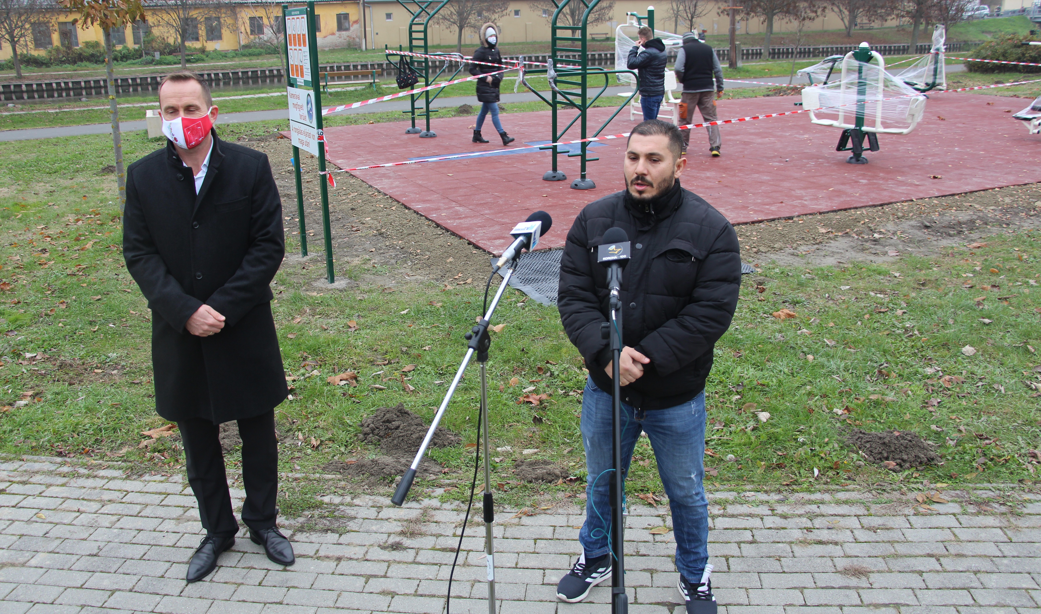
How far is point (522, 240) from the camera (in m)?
2.754
